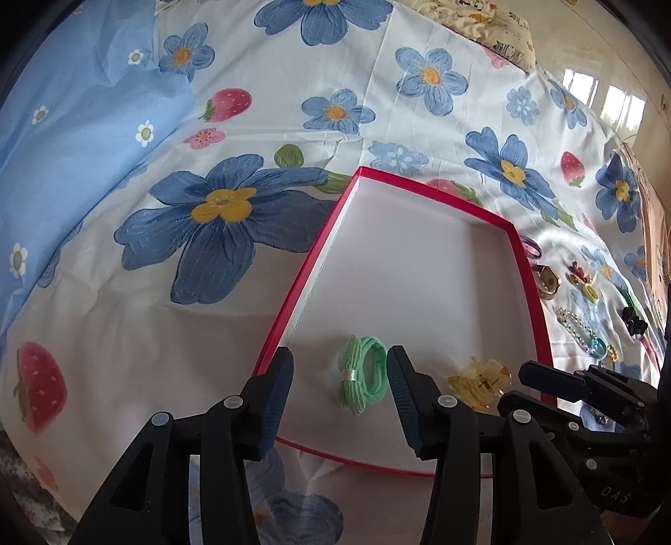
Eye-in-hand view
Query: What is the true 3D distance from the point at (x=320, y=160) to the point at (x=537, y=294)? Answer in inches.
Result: 14.1 inches.
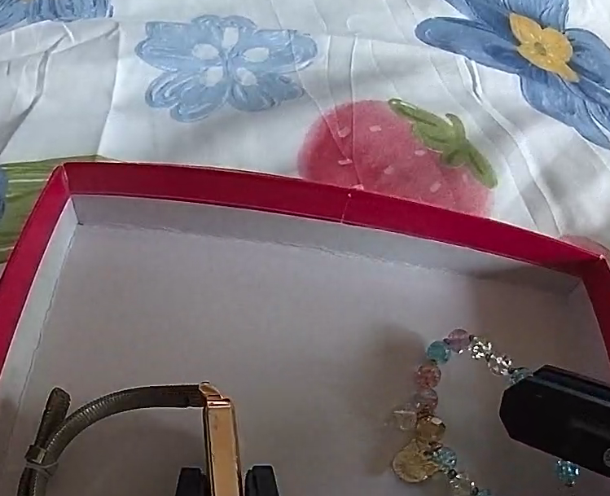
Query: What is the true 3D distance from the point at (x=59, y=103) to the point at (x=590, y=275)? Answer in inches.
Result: 11.0 inches.
